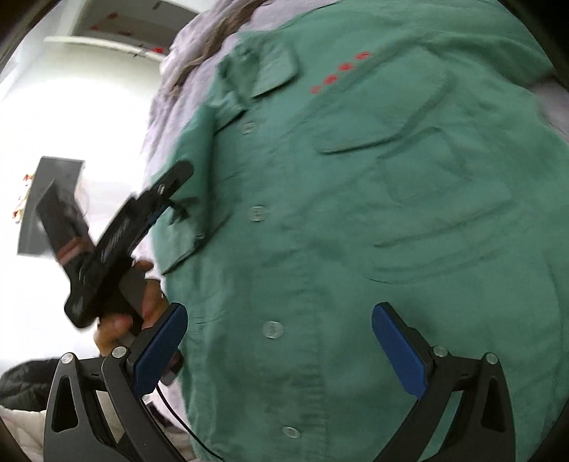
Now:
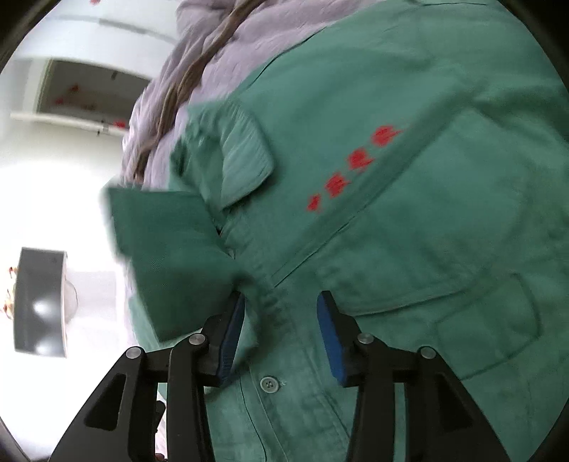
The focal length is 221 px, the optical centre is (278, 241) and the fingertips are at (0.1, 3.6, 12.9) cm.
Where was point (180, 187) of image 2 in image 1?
[223, 85]
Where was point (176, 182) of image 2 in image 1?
[220, 82]
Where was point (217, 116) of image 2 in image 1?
[262, 41]
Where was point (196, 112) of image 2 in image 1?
[245, 37]
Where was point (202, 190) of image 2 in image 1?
[239, 87]
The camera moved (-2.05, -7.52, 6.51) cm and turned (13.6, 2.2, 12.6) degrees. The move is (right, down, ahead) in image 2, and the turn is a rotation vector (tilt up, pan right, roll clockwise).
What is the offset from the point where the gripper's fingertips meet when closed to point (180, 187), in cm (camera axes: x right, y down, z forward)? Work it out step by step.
In image 1: (223, 85)
Lens distortion: too large to triangulate
Estimated depth ≈ 23.9 cm
Right of the camera ≈ -11.7 cm
Down from the camera ≈ -6.4 cm
Offset = (right, down, depth) − fingertips = (-11.7, -6.4, 23.9) − (0.1, 3.6, 12.9) = (-11.8, -10.0, 11.0) cm
If I closed now, would that point be between the fingertips? no
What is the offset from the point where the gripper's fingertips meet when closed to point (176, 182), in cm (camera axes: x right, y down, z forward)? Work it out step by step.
In image 1: (220, 82)
Lens distortion: too large to triangulate
Estimated depth ≈ 24.3 cm
Right of the camera ≈ -12.4 cm
Down from the camera ≈ -7.3 cm
Offset = (right, down, depth) − fingertips = (-12.4, -7.3, 24.3) − (0.1, 3.6, 12.9) = (-12.5, -10.9, 11.4) cm
If I closed now, would that point be between the fingertips? no
